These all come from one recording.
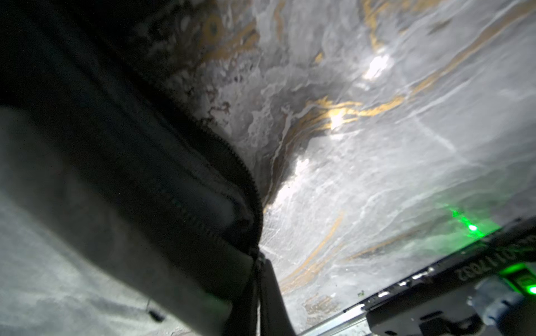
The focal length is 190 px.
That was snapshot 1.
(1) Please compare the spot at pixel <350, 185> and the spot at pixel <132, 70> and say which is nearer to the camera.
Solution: The spot at pixel <132, 70>.
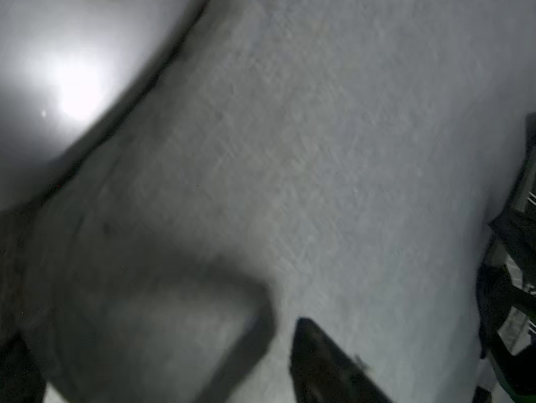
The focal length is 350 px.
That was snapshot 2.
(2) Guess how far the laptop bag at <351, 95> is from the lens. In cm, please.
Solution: 12.1 cm.
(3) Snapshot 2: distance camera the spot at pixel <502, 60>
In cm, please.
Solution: 23.0 cm.
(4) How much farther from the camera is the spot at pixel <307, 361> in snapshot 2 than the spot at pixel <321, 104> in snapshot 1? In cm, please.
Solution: 2.1 cm.
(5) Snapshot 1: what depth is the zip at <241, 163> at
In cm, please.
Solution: 9.3 cm.
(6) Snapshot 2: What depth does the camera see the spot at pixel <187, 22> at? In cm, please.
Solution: 8.2 cm.
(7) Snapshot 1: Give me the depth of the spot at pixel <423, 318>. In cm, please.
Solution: 13.4 cm.
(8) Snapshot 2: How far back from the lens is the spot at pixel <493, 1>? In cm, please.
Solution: 20.6 cm.
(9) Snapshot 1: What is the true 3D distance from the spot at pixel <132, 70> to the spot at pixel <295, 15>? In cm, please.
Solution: 6.6 cm.
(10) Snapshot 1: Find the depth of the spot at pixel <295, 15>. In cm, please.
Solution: 6.4 cm.
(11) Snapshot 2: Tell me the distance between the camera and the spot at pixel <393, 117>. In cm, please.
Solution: 14.3 cm.
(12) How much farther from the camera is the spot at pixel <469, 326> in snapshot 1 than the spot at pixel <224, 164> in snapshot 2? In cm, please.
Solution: 3.2 cm.
